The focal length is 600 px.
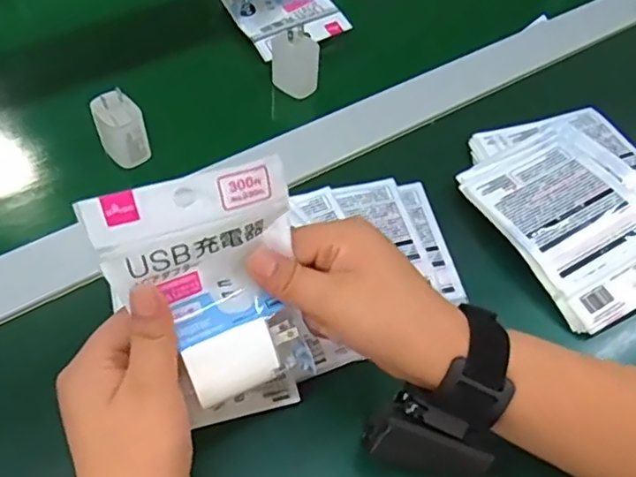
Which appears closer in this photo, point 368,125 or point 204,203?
point 204,203

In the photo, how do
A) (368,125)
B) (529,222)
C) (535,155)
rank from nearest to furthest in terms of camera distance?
1. (529,222)
2. (535,155)
3. (368,125)

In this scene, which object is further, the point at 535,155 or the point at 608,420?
the point at 535,155

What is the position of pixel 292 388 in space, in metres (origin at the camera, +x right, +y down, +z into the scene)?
(-0.016, 0.093, 0.374)

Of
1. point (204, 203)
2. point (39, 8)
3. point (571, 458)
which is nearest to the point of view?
point (204, 203)

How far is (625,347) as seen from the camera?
0.417 metres

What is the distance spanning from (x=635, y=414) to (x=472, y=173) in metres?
0.232

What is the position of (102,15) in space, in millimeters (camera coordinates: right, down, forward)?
(-246, -255, 688)

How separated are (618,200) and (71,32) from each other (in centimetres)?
59.7

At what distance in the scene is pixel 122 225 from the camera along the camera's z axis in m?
0.280

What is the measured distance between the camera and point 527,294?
1.423ft

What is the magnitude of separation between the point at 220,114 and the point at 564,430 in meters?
0.543

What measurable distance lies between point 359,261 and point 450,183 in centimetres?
19.4

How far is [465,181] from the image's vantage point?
47.5 cm

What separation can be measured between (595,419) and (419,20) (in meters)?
1.278

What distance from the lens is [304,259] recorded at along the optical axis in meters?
0.322

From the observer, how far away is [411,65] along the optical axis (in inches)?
60.17

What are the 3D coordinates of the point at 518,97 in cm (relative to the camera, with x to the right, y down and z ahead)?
(20.4, -14.3, 61.0)

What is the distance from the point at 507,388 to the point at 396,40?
52.25 inches

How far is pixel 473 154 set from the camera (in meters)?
0.507

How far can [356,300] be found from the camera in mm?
304

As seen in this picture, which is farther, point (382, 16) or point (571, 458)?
point (382, 16)

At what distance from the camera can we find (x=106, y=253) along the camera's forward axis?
28.2 cm
